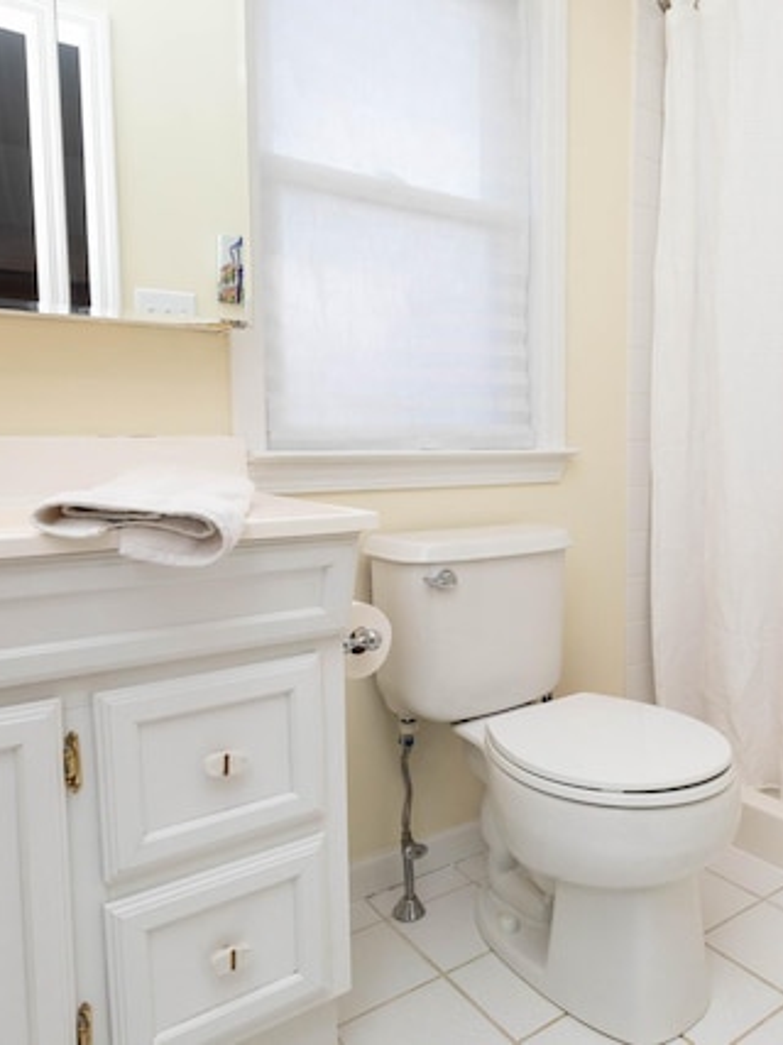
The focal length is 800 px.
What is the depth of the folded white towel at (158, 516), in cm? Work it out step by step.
Opposite edges: (37, 508), (244, 529)
Physical span ≈ 21.4 cm
Apparent span = √((244 − 37)² + (529 − 508)²) = 208 px
Depth = focal length × physical span / apparent span = 800 × 21.4 / 208 = 82.3 cm
